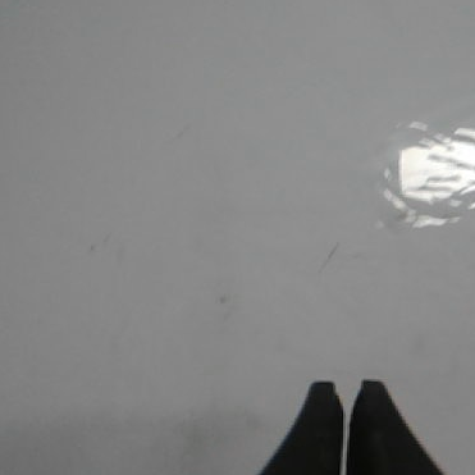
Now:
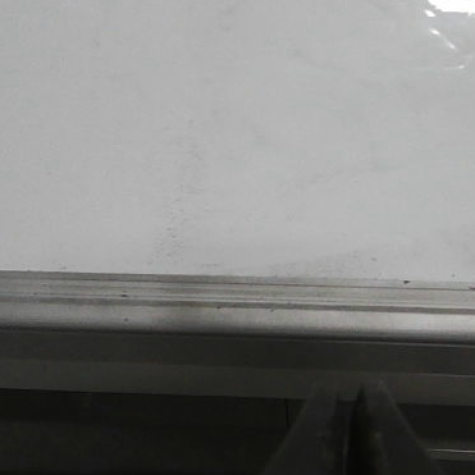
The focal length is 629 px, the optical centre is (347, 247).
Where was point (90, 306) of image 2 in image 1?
out of view
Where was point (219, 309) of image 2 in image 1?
out of view
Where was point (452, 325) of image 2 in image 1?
out of view
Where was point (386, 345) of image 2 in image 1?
out of view
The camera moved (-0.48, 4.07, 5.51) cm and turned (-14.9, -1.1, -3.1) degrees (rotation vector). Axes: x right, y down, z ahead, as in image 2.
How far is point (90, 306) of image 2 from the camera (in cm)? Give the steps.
Same point in image 1: out of view, so can't triangulate
Depth ≈ 22.3 cm
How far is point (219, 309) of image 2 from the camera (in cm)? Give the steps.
Same point in image 1: out of view, so can't triangulate
Depth ≈ 22.1 cm
